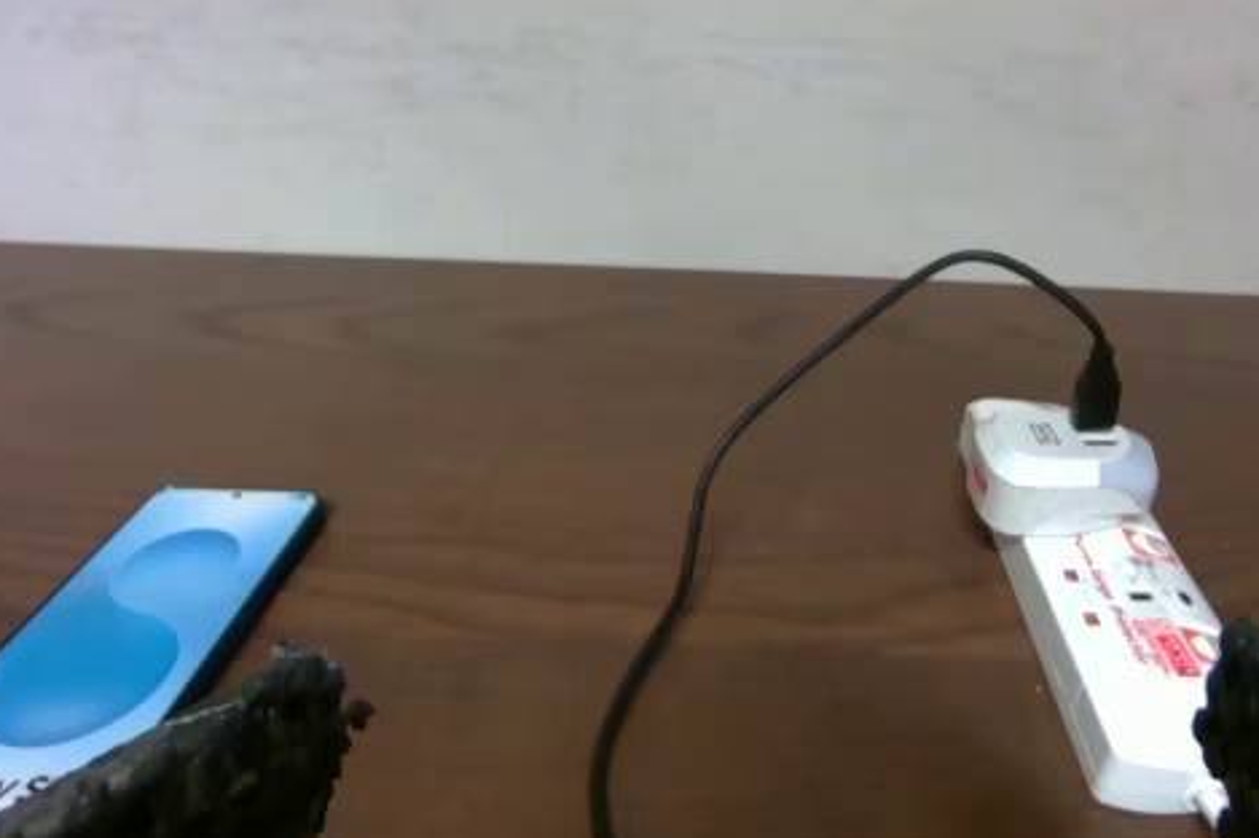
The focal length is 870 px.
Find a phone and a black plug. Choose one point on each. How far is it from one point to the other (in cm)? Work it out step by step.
Phone: pixel (116, 656), depth ≈ 29.1 cm
Black plug: pixel (1099, 382), depth ≈ 33.3 cm
Difference across the image ≈ 36.1 cm
Depth difference = 33.3 − 29.1 = 4.2 cm
Total distance = √(difference across the image² + depth difference²) = √(36.1² + 4.2²) = 36.3 cm
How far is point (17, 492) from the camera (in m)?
0.378
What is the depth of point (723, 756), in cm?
27.8
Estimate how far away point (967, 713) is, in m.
0.296
